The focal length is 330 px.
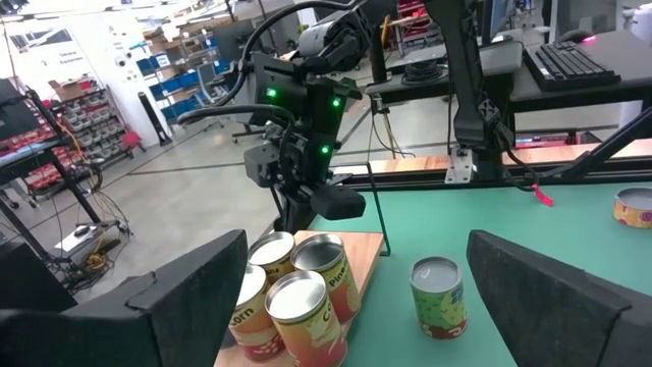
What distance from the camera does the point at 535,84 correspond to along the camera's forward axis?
96.6 centimetres

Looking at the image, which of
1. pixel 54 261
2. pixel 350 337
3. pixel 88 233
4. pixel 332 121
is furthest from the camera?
pixel 88 233

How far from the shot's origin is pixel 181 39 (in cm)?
539.7

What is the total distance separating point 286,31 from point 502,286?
19.332 ft

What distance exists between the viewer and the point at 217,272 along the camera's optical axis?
0.274 ft

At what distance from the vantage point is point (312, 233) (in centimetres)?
62.7

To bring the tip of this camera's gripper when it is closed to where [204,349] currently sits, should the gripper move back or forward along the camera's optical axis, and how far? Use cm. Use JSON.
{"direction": "back", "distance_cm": 3.1}

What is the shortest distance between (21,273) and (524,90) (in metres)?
2.756

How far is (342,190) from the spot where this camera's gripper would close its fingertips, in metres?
0.297

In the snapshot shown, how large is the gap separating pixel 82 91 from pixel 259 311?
20.541ft

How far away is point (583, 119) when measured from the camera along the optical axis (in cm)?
191.5

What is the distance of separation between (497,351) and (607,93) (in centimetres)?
80.5

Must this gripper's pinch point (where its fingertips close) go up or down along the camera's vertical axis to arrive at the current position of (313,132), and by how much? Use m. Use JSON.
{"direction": "up", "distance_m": 0.085}

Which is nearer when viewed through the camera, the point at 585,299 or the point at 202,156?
the point at 585,299

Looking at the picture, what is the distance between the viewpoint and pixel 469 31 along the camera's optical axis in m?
0.526

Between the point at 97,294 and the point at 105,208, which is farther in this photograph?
the point at 105,208

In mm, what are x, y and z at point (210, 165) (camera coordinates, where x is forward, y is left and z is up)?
(4269, 1536, 274)

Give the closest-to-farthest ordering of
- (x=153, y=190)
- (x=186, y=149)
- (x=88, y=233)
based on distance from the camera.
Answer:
(x=88, y=233) → (x=153, y=190) → (x=186, y=149)

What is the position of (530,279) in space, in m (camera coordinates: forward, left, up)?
(0.078, -0.048, -0.022)

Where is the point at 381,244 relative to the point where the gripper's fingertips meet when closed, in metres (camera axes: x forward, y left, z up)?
(0.442, -0.078, -0.077)

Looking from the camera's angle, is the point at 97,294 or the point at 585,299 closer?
the point at 585,299

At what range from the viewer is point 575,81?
33.51 inches

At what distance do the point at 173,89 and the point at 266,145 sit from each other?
6.071 m

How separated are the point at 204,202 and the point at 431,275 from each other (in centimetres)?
321.2

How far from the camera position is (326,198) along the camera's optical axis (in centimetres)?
37.5

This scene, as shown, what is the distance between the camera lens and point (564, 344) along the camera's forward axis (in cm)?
6.9

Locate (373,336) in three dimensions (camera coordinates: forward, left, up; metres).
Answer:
(0.446, -0.060, -0.204)
